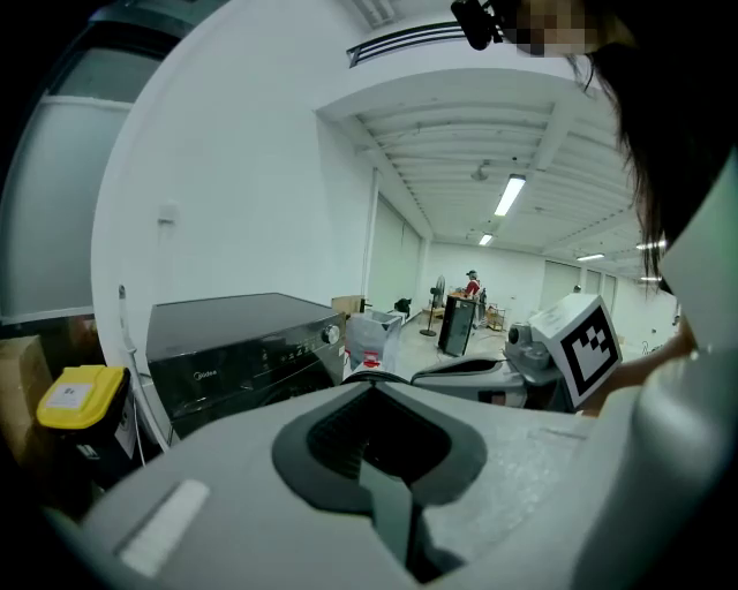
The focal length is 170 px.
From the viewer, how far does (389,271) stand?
3214 millimetres

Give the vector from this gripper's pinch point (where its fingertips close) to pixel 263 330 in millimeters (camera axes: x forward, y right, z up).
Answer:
(279, -272, -26)

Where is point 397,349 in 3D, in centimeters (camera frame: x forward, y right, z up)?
(210.8, 33.9, -64.7)

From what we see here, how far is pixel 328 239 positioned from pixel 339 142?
98.9 cm

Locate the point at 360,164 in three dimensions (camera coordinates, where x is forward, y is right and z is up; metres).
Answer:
(1.686, -0.111, 1.525)

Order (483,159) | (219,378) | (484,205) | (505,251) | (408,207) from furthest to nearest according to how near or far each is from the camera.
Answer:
1. (505,251)
2. (408,207)
3. (484,205)
4. (483,159)
5. (219,378)

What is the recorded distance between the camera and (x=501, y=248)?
441.6 cm

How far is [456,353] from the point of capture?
2884mm

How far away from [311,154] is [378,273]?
6.419 ft

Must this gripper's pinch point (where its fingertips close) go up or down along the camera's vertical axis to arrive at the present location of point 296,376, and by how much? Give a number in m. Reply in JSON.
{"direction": "down", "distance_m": 0.175}

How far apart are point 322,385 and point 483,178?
7.438 ft

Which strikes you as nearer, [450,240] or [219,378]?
[219,378]

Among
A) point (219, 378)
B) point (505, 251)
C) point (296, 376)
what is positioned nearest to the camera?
point (219, 378)

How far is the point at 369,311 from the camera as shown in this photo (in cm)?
218.4

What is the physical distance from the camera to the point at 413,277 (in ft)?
15.432

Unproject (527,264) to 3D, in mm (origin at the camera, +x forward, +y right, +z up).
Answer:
(4090, 4688, 1007)

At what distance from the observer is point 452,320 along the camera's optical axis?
9.287 ft

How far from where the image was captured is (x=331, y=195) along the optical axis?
143.6 cm

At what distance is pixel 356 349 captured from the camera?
1.828 meters

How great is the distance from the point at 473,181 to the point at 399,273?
87.81 inches

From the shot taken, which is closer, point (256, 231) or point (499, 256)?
point (256, 231)

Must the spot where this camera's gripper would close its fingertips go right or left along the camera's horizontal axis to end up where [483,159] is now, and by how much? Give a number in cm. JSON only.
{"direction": "right", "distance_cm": 134.2}

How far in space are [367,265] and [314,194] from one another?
3.589 feet

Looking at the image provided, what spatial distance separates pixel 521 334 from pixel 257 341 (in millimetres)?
461

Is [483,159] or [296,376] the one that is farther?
[483,159]

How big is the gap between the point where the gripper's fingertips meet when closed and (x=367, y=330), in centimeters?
168.1

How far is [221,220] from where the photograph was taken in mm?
740
